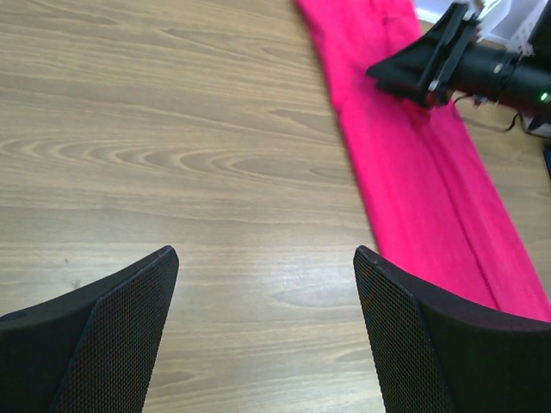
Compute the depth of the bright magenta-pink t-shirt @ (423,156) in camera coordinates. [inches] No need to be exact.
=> 19
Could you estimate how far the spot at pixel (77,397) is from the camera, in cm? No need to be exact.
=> 8
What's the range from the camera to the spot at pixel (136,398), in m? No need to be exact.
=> 0.11
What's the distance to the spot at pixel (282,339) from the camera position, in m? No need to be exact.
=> 0.34
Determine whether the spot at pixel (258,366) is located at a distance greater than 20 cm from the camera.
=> Yes
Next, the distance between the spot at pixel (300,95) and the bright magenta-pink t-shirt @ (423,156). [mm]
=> 194
